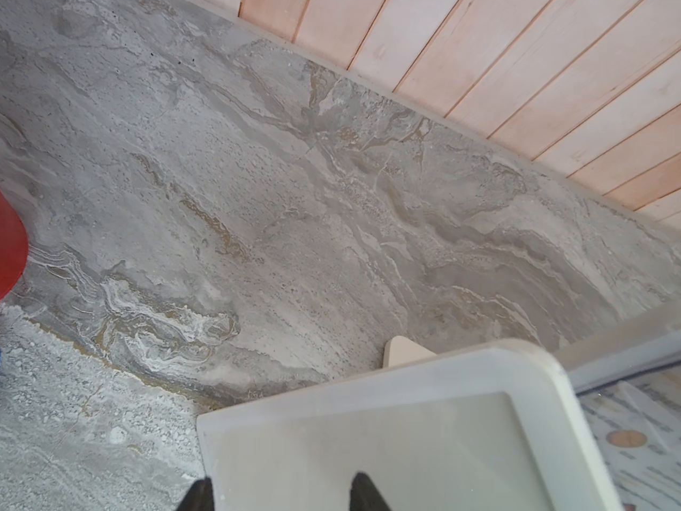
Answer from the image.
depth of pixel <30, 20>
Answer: about 27.5cm
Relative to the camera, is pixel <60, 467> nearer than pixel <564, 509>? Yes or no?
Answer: no
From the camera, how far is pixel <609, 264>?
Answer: about 51.0cm
